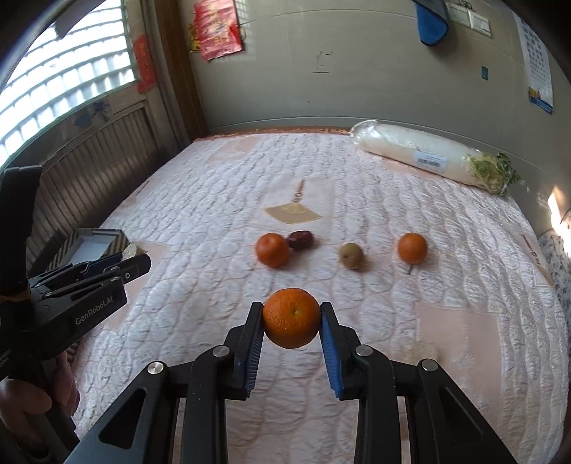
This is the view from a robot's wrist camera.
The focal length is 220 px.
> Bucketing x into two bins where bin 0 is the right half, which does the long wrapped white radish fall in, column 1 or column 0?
column 0
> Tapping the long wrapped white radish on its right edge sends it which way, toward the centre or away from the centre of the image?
toward the centre
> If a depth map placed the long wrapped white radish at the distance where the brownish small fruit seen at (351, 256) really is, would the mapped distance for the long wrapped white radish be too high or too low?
too low
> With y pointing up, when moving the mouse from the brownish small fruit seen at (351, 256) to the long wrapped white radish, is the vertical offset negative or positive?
positive
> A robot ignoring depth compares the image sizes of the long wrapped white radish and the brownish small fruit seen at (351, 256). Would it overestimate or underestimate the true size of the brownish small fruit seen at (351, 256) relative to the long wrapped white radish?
overestimate
